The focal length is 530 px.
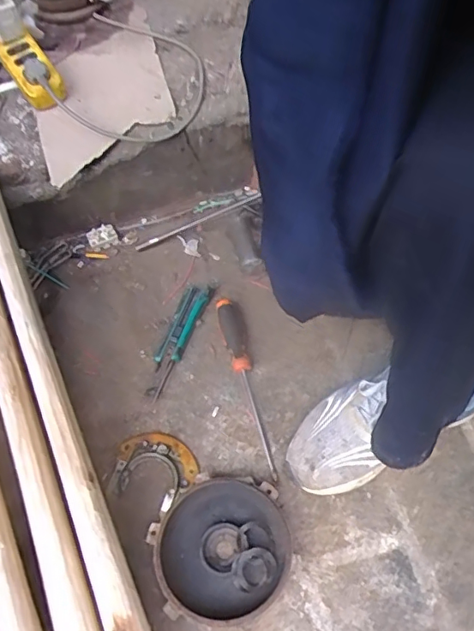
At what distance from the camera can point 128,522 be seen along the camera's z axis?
62.3 cm

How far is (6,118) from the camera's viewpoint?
2.555ft

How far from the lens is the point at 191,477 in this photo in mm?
652

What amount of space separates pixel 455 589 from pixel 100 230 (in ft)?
2.261

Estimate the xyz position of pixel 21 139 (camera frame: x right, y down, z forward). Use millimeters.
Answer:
(-314, -256, 768)

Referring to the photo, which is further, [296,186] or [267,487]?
[267,487]

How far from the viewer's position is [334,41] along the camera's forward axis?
0.227 m

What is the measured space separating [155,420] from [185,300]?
17.7cm

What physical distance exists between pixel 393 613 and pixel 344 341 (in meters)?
0.333

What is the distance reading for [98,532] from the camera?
553 millimetres

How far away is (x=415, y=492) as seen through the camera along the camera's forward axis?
2.071 ft

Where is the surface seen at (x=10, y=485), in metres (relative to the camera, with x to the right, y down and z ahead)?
(-0.276, 0.208, 0.640)

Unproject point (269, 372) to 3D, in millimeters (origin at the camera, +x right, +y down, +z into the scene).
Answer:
(45, 78, 720)

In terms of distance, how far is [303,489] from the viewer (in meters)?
0.613

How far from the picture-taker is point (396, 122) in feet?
0.753

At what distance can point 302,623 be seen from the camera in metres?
0.571

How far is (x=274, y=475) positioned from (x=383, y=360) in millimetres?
224

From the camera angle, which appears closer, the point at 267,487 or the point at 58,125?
the point at 267,487

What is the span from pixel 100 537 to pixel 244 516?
0.169 meters

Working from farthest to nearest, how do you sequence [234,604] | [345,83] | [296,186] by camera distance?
[234,604], [296,186], [345,83]

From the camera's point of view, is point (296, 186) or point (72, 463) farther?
point (72, 463)

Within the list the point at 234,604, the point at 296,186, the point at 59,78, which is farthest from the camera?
the point at 59,78

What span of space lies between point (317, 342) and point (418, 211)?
500 millimetres
